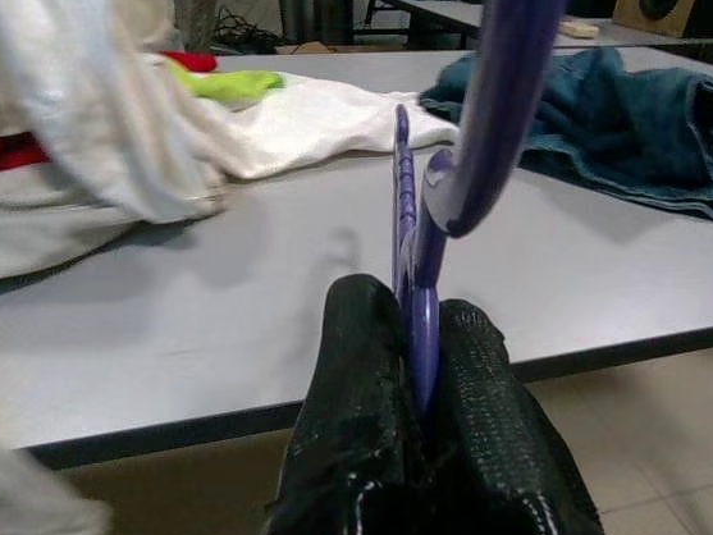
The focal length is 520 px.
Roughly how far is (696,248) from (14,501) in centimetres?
38.2

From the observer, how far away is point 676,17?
100.4 centimetres

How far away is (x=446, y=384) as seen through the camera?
6.9cm

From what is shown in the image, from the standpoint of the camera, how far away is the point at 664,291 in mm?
287

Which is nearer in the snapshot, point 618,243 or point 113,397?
point 113,397

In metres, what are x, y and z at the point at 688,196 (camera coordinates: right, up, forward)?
(0.237, 0.051, 0.367)

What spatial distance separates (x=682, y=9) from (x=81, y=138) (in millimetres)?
1134

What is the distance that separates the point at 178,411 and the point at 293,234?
0.144 m

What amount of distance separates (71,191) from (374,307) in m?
0.271

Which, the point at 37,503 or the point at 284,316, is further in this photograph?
the point at 284,316

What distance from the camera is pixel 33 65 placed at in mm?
253

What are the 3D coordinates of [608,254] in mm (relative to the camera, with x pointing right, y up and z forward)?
(156, 8, 319)

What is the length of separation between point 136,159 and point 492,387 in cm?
27.7

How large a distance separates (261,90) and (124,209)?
0.736 ft

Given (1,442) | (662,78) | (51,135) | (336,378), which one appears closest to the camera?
(336,378)

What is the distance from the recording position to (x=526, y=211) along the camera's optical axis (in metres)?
0.366

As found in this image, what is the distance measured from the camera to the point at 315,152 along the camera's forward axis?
16.02 inches

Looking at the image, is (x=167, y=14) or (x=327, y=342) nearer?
(x=327, y=342)

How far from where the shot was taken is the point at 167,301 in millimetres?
279

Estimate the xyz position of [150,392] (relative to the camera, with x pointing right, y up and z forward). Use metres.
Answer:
(-0.090, -0.054, 0.227)

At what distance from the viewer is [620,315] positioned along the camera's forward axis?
0.270 m

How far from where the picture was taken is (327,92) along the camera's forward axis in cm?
49.4

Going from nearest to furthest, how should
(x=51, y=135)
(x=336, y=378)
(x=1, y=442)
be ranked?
(x=336, y=378)
(x=1, y=442)
(x=51, y=135)
